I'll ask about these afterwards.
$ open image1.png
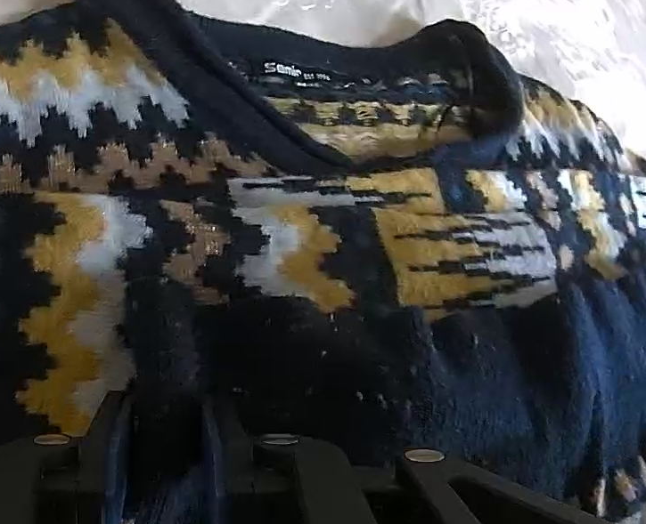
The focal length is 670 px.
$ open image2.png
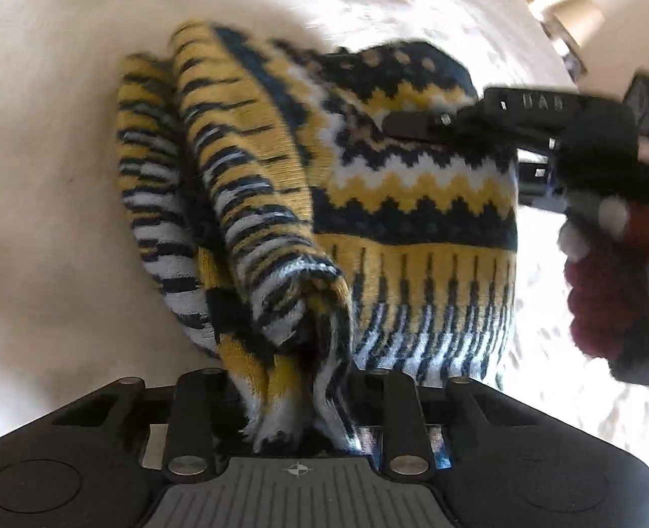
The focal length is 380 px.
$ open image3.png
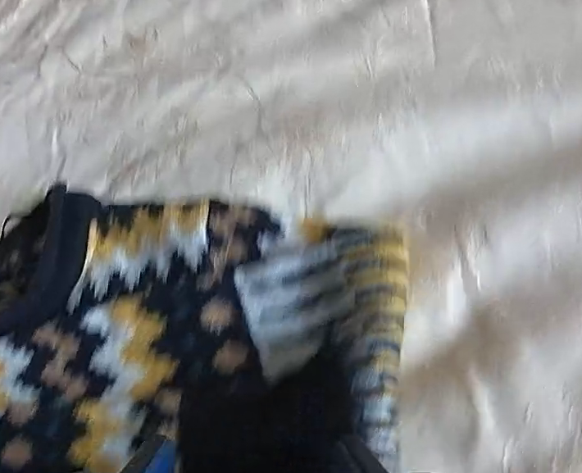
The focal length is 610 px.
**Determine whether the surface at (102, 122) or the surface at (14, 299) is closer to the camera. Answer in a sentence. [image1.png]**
The surface at (14, 299) is the nearer one.

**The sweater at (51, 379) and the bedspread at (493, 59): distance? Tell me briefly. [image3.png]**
About 28.2 cm apart.

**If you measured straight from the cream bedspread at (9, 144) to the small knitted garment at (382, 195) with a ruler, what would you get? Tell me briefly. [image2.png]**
Roughly 17.2 cm.

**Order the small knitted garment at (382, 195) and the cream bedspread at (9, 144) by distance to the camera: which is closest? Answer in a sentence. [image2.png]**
The cream bedspread sits closer.

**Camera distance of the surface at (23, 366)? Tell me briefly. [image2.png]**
9.6 cm or so.

